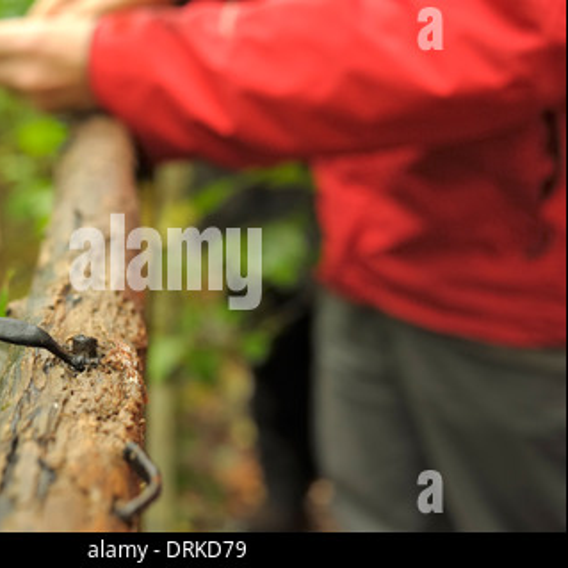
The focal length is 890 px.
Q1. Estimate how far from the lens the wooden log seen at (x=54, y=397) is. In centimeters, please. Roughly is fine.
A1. 58 cm.

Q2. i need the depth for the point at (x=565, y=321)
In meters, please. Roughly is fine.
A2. Its depth is about 0.87 m.

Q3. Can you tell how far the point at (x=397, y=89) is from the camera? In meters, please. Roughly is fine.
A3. Depth: 0.77 m.

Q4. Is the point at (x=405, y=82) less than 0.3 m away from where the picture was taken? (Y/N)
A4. N.

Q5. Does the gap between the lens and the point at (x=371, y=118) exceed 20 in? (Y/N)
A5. Y.

